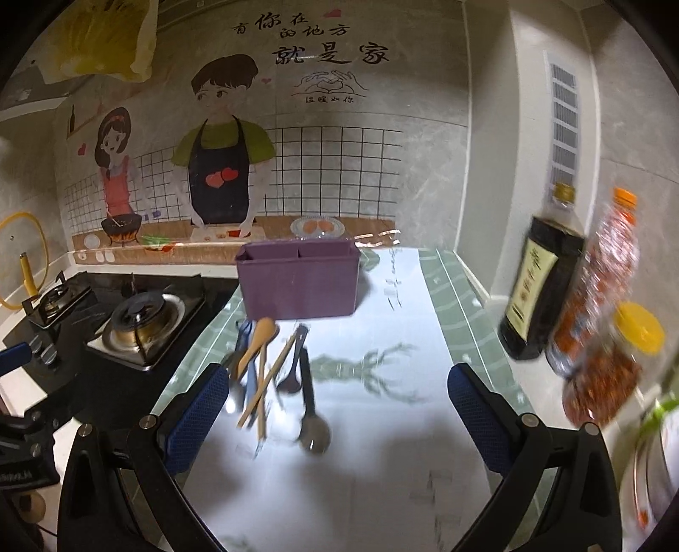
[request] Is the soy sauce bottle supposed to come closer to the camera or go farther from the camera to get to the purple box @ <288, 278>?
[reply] farther
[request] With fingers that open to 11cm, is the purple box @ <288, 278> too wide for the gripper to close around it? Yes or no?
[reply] yes
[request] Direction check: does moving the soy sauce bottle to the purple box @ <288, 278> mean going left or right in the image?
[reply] left
